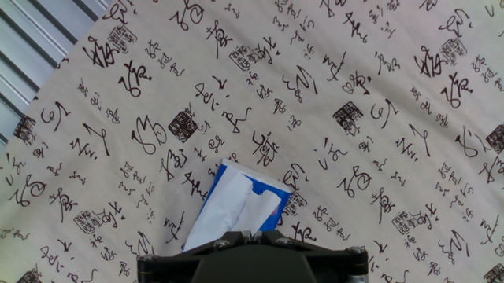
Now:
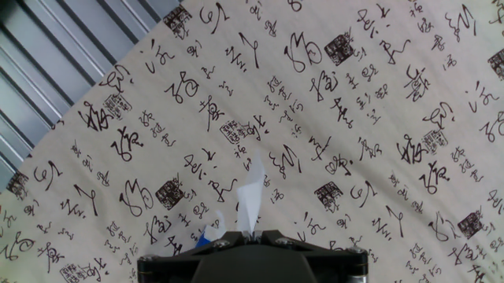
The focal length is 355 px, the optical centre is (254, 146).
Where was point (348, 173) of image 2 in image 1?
[367, 92]
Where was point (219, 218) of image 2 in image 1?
[236, 151]
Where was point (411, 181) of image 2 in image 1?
[433, 96]
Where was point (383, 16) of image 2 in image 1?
out of view
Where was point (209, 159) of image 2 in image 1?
[221, 87]
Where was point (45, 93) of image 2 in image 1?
[48, 32]
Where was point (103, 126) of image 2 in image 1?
[109, 61]
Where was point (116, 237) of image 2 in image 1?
[131, 178]
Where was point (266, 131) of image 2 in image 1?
[278, 53]
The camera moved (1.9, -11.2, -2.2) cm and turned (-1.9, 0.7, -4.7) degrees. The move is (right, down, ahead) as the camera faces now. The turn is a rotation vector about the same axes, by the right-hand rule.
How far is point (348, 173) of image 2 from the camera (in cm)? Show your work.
Match in image 1: (367, 92)
Lens distortion: small
Corrected for the turn = (367, 92) rotated by (1.9, -0.7, 4.7) degrees = (367, 89)
Disparity in y = 89 - 173 = -84 px
Pixels from centre = 89 - 146 = -57 px
Depth = (focal length × move down - pixels from centre × move ahead) / disparity = (355 × (-11.2) - (-57) × (-2.2)) / (-84) = (-3976 - 125.4) / (-84) = -4101.4 / (-84) = 48.8 cm
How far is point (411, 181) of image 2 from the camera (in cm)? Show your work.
Match in image 1: (433, 96)
Lens distortion: small
Corrected for the turn = (433, 96) rotated by (1.9, -0.7, 4.7) degrees = (432, 99)
Disparity in y = 99 - 181 = -82 px
Pixels from centre = 99 - 146 = -47 px
Depth = (focal length × move down - pixels from centre × move ahead) / disparity = (355 × (-11.2) - (-47) × (-2.2)) / (-82) = (-3976 - 103.4) / (-82) = -4079.4 / (-82) = 49.7 cm
